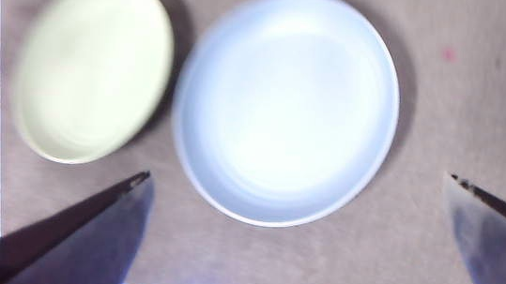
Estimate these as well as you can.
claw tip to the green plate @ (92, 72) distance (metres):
0.405
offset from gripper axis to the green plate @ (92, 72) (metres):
left: 0.232; down: 0.065
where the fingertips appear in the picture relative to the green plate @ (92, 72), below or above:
below
